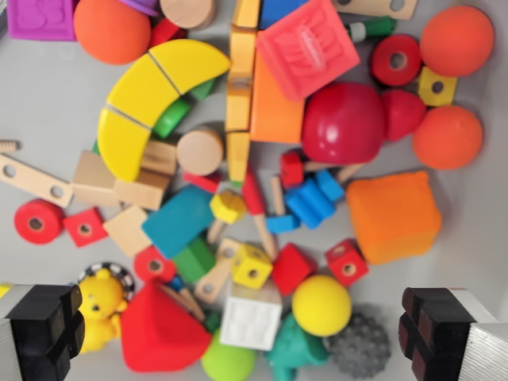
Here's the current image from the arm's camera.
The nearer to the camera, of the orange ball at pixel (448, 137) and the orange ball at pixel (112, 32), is the orange ball at pixel (112, 32).
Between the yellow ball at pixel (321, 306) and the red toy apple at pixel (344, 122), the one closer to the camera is the red toy apple.
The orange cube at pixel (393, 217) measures 8.2 cm across.
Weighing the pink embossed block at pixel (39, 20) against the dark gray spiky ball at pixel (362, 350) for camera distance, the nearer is the pink embossed block.
